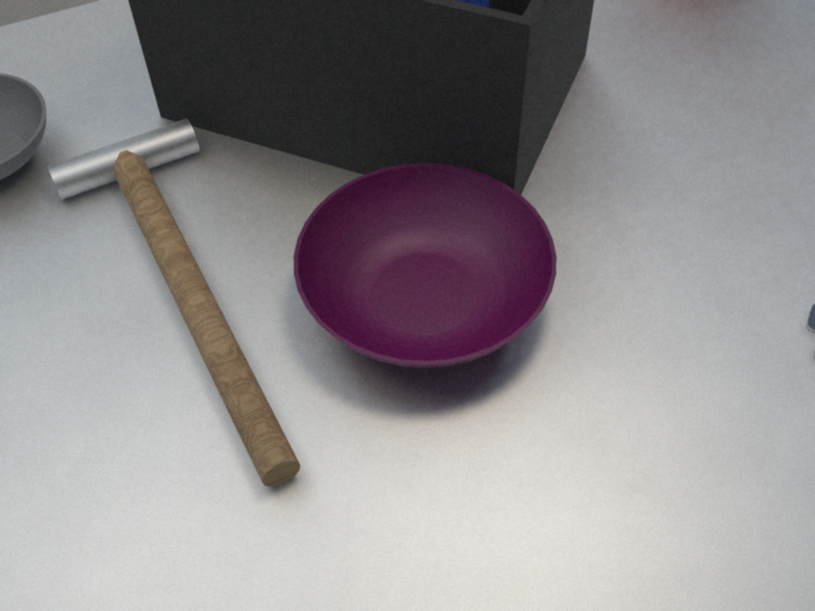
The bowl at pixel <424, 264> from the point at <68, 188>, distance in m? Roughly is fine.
around 0.27 m

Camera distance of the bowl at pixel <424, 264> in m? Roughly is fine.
around 0.70 m

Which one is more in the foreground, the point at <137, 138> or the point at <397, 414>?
the point at <397, 414>

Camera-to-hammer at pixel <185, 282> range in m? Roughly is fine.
around 0.67 m

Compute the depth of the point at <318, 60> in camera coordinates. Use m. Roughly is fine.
around 0.69 m

